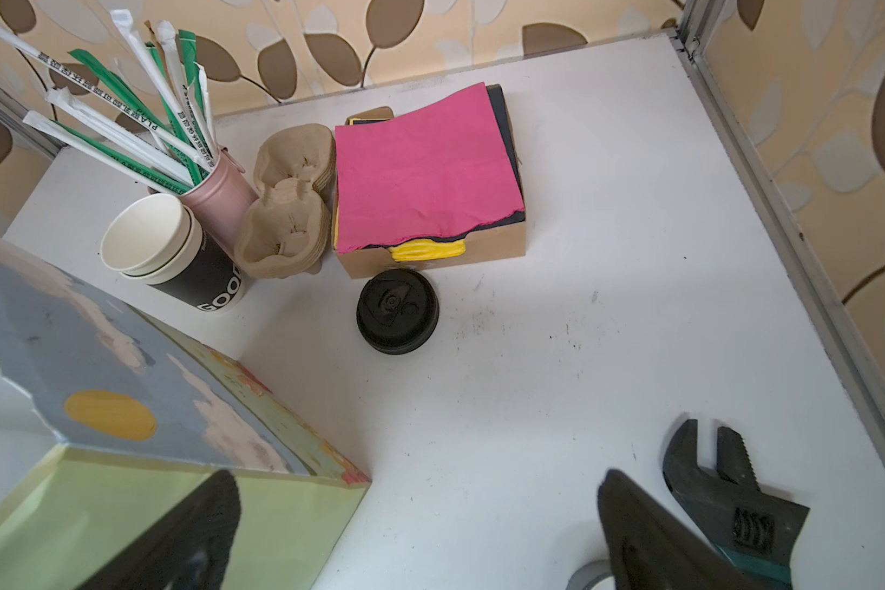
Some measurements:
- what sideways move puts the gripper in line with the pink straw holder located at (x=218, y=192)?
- 8.8 inches to the left.
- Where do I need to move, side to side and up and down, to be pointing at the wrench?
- 8.6 inches to the right; 6.3 inches down.
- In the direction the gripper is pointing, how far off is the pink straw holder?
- 13.9 inches.
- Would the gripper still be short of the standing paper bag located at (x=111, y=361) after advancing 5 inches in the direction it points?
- No.
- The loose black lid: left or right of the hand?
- Left.
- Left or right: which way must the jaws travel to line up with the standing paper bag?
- Left.
